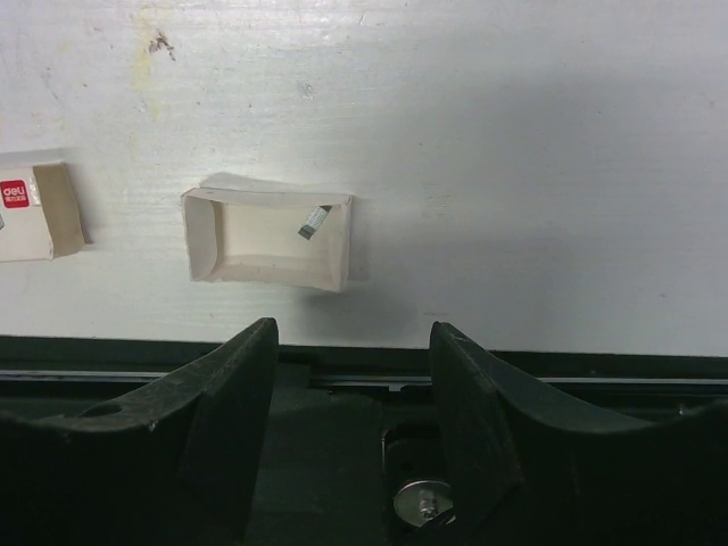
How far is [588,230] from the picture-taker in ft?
0.486

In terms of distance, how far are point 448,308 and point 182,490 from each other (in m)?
0.114

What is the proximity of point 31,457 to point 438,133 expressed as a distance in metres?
0.127

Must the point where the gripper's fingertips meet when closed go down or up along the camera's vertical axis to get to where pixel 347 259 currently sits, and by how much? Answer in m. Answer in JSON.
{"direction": "up", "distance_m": 0.023}

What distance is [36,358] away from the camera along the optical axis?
192 millimetres

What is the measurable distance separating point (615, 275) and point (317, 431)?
0.437ft

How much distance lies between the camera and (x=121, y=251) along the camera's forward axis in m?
0.163

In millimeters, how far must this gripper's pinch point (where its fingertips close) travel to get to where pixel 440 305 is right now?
35

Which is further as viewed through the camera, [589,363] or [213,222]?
[589,363]

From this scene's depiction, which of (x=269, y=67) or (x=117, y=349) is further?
(x=117, y=349)

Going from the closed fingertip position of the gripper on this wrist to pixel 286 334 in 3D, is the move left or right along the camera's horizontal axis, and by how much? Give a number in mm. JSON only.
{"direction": "left", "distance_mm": 26}

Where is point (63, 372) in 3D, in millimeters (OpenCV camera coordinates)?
(-132, 45, 196)

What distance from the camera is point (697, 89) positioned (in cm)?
12.9

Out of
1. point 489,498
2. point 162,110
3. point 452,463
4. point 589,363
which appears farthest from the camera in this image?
point 589,363

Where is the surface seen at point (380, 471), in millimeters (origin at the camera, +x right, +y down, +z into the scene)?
(8, 82, 182)

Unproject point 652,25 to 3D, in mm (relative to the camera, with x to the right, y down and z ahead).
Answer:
(81, -68, 123)

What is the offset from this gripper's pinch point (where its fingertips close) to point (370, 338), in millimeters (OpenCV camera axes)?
(6, 7, 22)

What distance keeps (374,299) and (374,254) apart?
18mm

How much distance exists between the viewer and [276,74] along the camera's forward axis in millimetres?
135

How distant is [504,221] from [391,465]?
105 mm

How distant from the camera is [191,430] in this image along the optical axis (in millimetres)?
72

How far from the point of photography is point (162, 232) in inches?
6.25

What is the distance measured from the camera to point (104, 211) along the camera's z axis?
0.157m

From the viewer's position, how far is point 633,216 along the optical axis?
14.5 centimetres

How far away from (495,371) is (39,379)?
201mm

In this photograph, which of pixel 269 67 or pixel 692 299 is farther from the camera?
pixel 692 299

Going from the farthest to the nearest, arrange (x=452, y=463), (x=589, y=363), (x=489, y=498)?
(x=589, y=363) > (x=452, y=463) > (x=489, y=498)
